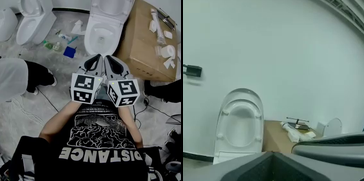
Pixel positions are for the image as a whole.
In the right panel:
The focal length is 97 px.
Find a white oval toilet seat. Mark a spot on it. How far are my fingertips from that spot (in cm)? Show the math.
Where the fingertips would meet: pixel (278, 148), depth ≈ 11.0 cm
White oval toilet seat: pixel (239, 121), depth ≈ 77.7 cm
Ahead = object depth - fingertip depth = 77.7 - 11.0 = 66.7 cm
Right of the fingertips ≈ -27.8 cm
Down from the fingertips ≈ 9.0 cm
Distance = √(ahead² + right² + down²) = √(66.7² + (-27.8)² + 9.0²) = 72.8 cm
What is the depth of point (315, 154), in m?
0.07
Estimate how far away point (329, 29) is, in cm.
112.6
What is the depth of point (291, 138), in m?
0.77
